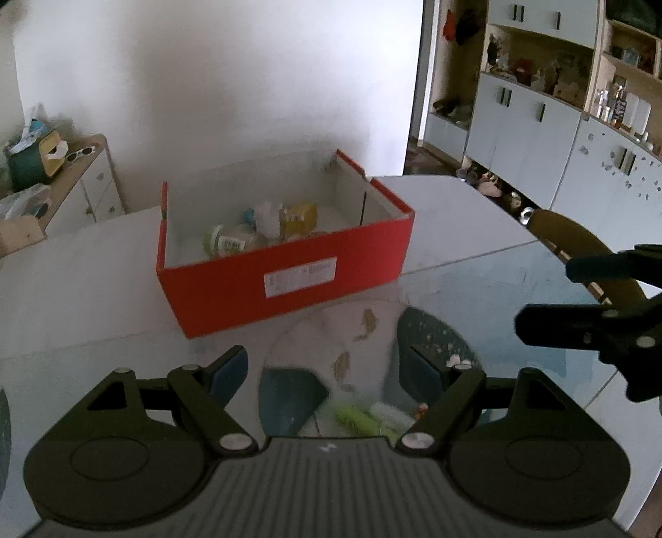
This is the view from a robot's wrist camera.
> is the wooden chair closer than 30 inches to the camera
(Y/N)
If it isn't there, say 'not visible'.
Y
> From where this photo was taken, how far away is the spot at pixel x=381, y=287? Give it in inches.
15.3
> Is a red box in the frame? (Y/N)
Y
